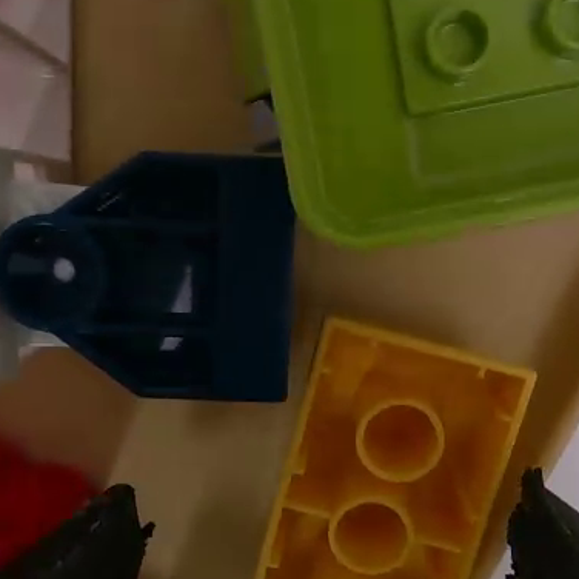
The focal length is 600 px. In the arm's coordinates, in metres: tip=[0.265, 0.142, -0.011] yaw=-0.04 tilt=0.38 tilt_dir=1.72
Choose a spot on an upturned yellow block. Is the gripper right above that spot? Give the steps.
Upturned yellow block: at (371, 533)
Spot straight below the gripper: (322, 521)
Offset right in the image: about 0.007 m
Offset up in the image: about -0.003 m
Image right, in the arm's axes = (cos(yaw), sin(yaw)) = (cos(-0.04), sin(-0.04)) = (0.999, -0.040)
Image up, in the arm's axes = (-sin(yaw), cos(yaw)) = (0.040, 0.999)
Move = offset right * image right + offset up * image up = 0.007 * (0.999, -0.040) + (-0.003) * (0.040, 0.999) = (0.007, -0.003) m
New position = tip + move = (0.265, 0.142) + (0.007, -0.003) = (0.272, 0.139) m
Distance to move = sqrt(0.007^2 + (-0.003)^2) = 0.008 m
Lined up (within 0.02 m)? 0.008 < 0.02, so yes
